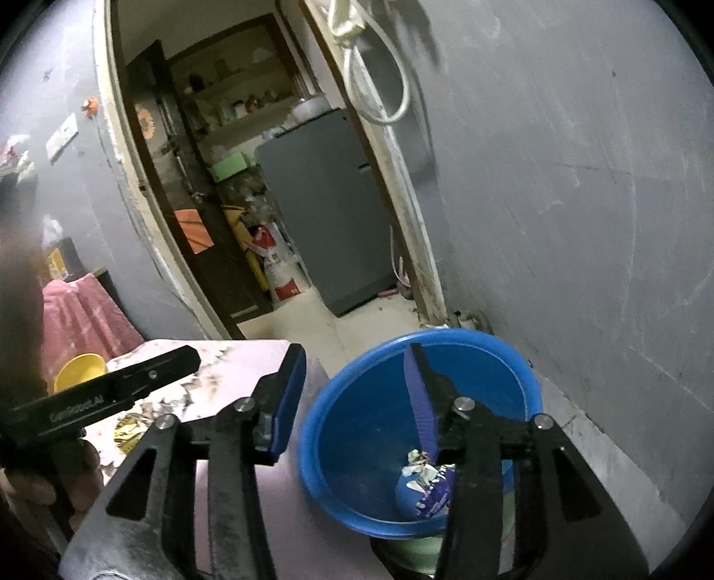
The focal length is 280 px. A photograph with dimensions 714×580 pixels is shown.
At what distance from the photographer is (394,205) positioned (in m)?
0.818

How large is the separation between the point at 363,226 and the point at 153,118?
55.77 inches

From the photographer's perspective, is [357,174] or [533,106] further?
[357,174]

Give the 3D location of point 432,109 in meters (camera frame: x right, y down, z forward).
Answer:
(0.207, -0.452, 0.586)

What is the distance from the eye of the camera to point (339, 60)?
0.598 metres

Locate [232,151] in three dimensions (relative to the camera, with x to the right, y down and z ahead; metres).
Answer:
(-0.862, -0.957, 1.674)

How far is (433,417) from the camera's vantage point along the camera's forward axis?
74 millimetres

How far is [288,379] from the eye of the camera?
0.090m

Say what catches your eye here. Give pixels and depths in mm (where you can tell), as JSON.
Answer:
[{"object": "yellow bowl", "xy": [80, 368]}, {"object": "grey fridge", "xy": [330, 214], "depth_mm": 1103}, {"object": "white cable", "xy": [379, 89]}]

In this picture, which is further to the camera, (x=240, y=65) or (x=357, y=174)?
(x=240, y=65)

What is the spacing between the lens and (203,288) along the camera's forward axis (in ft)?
2.572

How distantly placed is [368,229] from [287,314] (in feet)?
2.303

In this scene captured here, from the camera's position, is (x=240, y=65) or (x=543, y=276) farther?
(x=240, y=65)

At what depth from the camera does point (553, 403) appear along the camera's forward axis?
0.534 m

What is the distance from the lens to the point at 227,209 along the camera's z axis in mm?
1479

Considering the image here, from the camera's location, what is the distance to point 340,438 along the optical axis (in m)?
0.324

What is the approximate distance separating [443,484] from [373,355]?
0.276m

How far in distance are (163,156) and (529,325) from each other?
1854 millimetres
